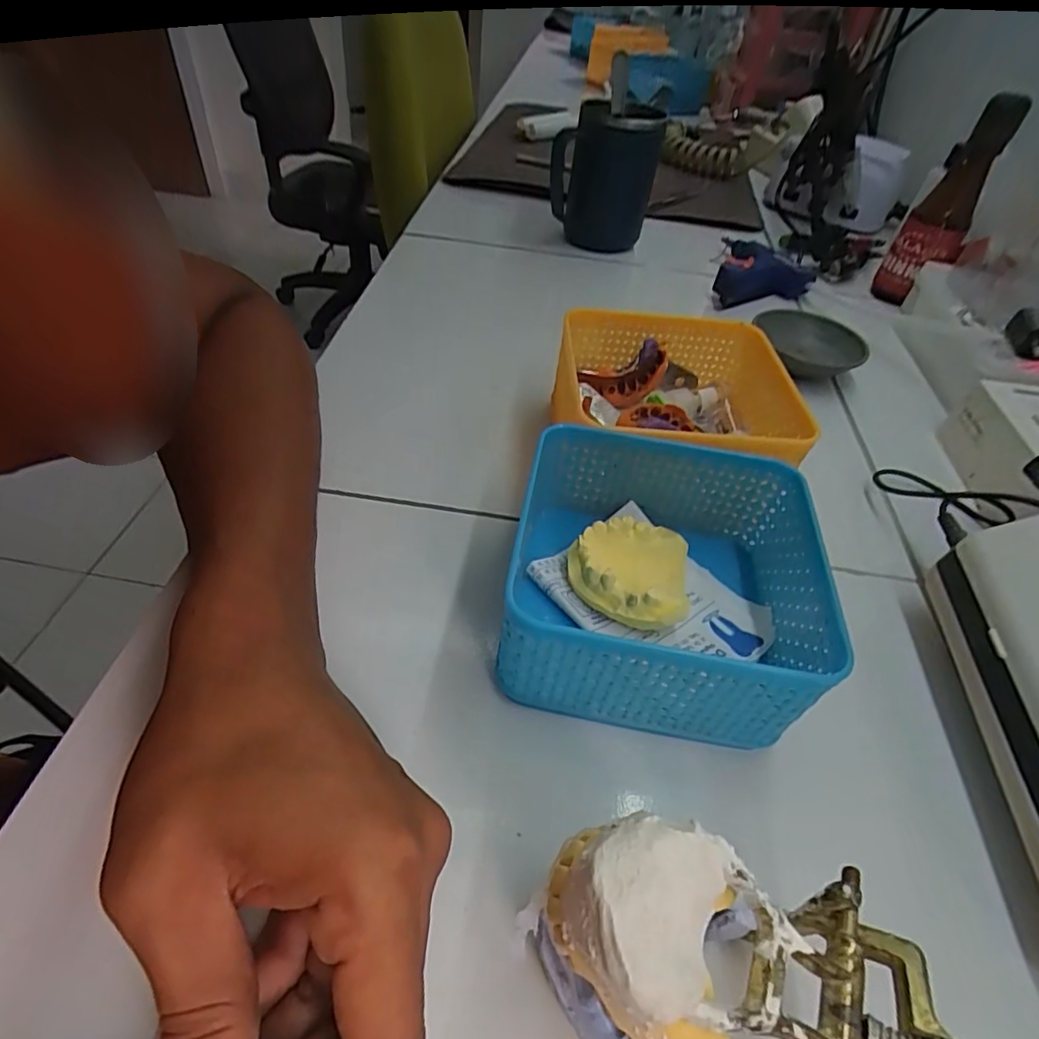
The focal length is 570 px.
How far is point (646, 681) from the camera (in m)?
0.240
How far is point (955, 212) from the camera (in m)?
0.509
